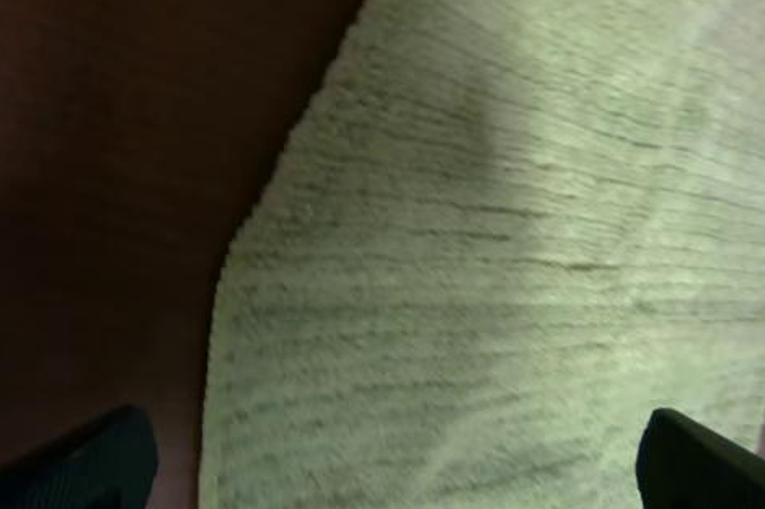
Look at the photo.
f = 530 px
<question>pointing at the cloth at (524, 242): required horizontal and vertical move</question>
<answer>Right 4.1 cm, then up 0.2 cm</answer>
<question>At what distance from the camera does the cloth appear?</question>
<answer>About 16.3 cm</answer>
